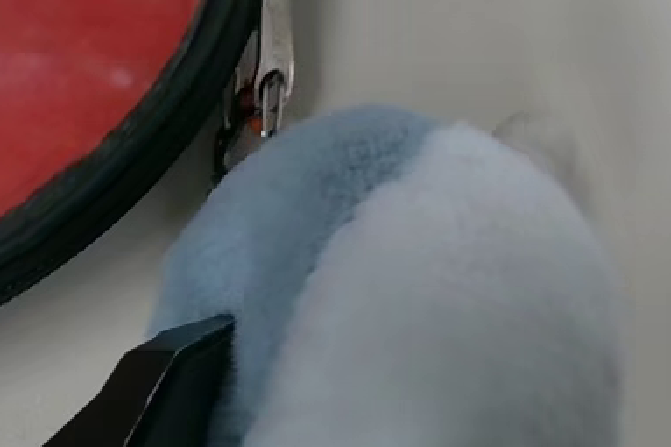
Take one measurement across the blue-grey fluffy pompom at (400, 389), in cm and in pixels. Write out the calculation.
True size ≈ 5.0 cm
Endpoints: (228, 389), (621, 389)
Apparent size = 621 - 228 = 393 px
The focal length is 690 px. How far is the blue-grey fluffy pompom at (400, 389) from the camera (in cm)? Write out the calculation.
Distance from the camera = focal length × true size / apparent size = 690 × 5.0 / 393 = 8.8 cm
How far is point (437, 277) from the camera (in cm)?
8.5
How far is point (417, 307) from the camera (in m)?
0.084
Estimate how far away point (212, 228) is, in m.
0.098
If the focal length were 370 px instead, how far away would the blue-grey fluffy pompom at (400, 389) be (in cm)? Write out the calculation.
Distance from the camera = focal length × true size / apparent size = 370 × 5.0 / 393 = 4.7 cm
